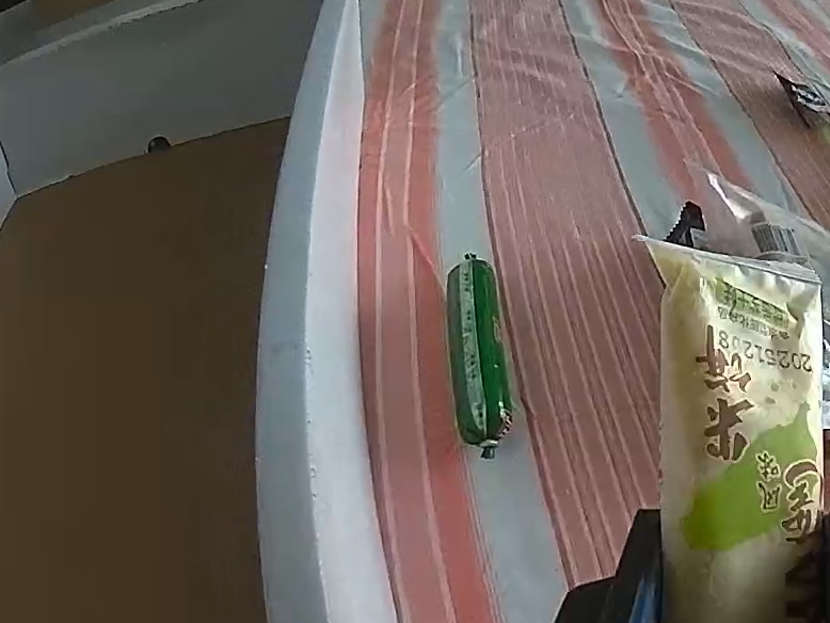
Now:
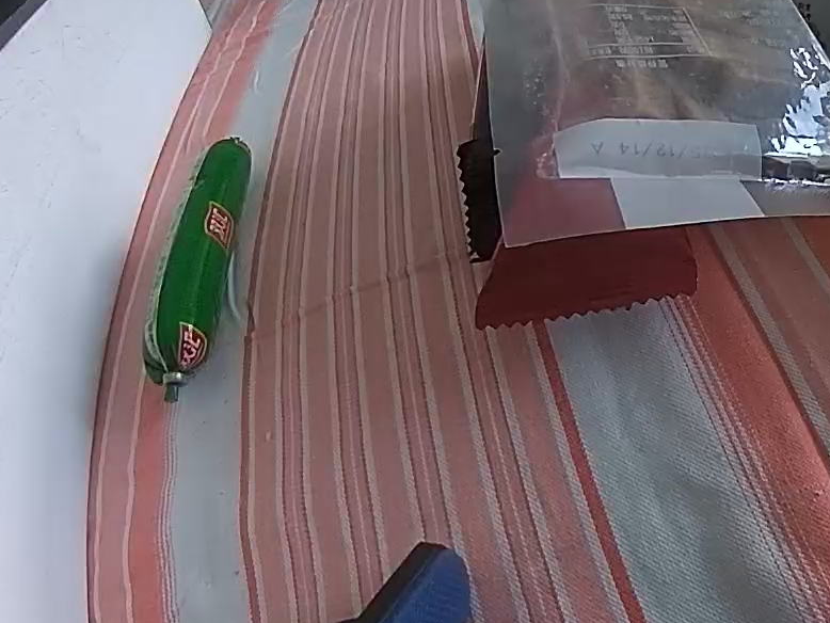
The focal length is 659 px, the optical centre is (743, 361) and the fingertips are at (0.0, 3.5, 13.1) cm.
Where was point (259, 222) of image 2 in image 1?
[509, 330]
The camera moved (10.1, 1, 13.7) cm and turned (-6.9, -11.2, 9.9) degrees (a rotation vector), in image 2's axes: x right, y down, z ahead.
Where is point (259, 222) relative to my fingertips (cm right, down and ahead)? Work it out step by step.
Same point in image 1: (509, 330)
Lens distortion: too large to triangulate
Depth by eye ≈ 16.6 cm
Right of the camera ≈ -15.5 cm
Down from the camera ≈ -4.5 cm
From the fingertips = (right, down, depth) − fingertips = (-15.5, -4.5, 16.6) − (0.0, 3.5, 13.1) = (-15.5, -8.0, 3.5) cm
Would closing now pinch that exact spot? no
